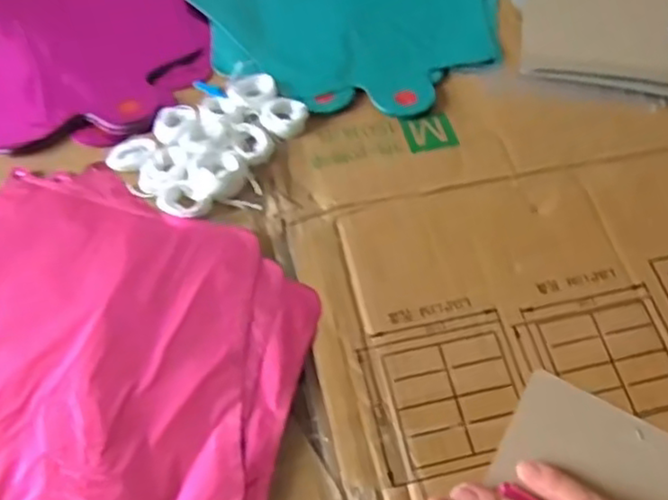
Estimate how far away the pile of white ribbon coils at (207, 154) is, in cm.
44.2
